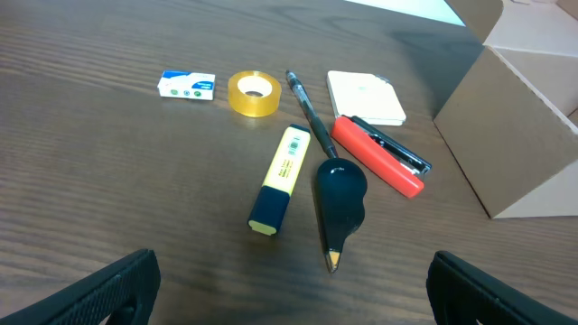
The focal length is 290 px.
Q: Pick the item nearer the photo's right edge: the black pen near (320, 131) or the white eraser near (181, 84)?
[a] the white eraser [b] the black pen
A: b
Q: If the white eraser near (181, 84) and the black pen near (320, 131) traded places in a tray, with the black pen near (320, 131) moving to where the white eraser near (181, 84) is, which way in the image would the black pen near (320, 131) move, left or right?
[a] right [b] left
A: b
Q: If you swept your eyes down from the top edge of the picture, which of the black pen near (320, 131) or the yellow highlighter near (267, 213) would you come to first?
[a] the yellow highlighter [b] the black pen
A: b
